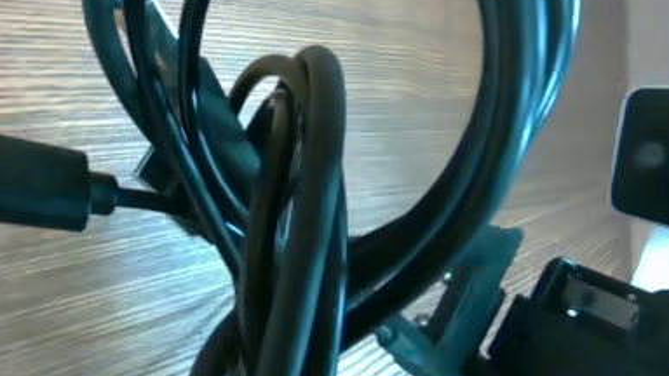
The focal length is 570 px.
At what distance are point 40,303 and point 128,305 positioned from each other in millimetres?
41

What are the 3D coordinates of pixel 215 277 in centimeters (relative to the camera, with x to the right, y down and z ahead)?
(-6.3, 4.7, 28.8)

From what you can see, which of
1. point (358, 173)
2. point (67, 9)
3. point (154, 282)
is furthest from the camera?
point (358, 173)

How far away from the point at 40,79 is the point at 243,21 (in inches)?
4.72

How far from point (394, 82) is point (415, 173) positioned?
0.068m

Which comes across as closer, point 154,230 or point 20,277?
point 20,277

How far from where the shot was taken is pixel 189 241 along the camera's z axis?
0.906 ft

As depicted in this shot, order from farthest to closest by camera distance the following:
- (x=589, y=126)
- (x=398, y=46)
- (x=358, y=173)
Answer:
(x=589, y=126) > (x=398, y=46) > (x=358, y=173)

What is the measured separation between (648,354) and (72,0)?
24.6cm

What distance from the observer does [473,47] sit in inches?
19.72

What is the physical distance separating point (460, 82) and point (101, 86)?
320 mm

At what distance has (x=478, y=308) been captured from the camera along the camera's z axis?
0.216 meters

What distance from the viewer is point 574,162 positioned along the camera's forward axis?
2.229 feet

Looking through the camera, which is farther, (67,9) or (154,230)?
(154,230)

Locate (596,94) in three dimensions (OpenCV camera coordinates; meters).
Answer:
(0.311, -0.111, 0.738)

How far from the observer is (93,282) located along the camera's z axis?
0.236m

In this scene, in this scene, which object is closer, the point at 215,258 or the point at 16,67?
the point at 16,67

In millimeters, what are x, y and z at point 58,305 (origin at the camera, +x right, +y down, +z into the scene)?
(-117, 50, 223)

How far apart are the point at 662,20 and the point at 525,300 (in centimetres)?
72.6

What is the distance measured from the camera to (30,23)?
0.716ft

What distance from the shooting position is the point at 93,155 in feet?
0.780

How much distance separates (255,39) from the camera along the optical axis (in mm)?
313

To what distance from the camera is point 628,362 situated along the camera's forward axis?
7.08 inches
